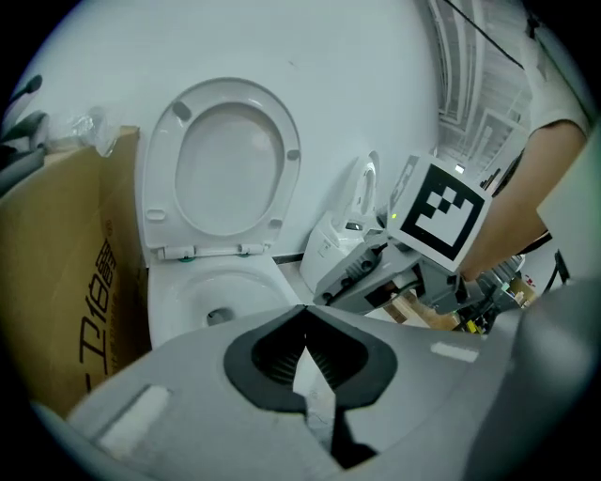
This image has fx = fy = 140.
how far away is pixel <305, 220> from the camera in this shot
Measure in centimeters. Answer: 91.6
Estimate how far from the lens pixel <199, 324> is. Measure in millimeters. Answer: 318
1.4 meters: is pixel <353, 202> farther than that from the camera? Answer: no
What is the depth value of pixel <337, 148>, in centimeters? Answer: 68.9
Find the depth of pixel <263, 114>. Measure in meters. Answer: 0.240
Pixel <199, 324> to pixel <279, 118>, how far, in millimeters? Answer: 579
